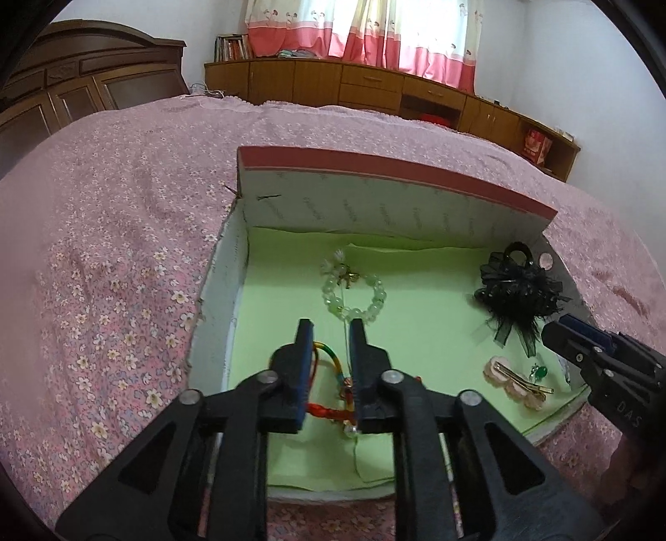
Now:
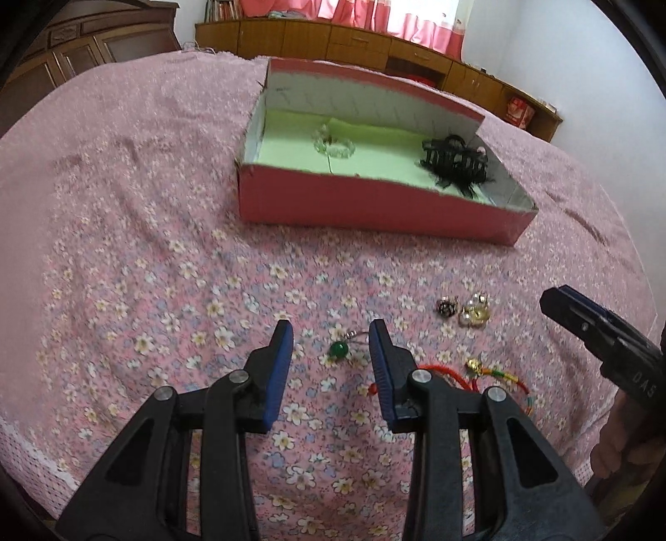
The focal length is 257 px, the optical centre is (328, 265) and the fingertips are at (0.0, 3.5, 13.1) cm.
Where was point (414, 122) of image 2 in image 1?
[468, 231]
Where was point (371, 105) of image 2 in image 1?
[408, 215]
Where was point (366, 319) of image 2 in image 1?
out of view
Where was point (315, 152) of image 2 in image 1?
[325, 310]
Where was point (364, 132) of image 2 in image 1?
[398, 256]
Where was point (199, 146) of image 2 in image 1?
[152, 302]
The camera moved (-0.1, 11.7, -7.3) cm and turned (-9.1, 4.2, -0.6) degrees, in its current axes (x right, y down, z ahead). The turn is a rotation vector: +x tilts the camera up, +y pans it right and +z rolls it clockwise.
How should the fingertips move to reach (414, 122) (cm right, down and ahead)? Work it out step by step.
In image 1: (468, 231)
Lens distortion: too large to triangulate
Depth ≈ 26.4 cm
Right of the camera ≈ 10.4 cm
Down from the camera ≈ -17.4 cm
Offset = (right, down, depth) - fingertips = (10.4, -17.4, 26.4) - (0.0, 3.5, 13.1) = (10.4, -20.9, 13.3) cm
Between the fingers? no
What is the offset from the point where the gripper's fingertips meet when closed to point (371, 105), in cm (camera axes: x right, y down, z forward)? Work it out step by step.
In image 1: (408, 215)
Lens distortion: too large to triangulate
Depth ≈ 24.7 cm
Right of the camera ≈ 4.9 cm
Down from the camera ≈ -18.1 cm
Offset = (right, down, depth) - fingertips = (4.9, -18.1, 24.7) - (0.0, 3.5, 13.1) = (4.9, -21.6, 11.6) cm
Between the fingers? no
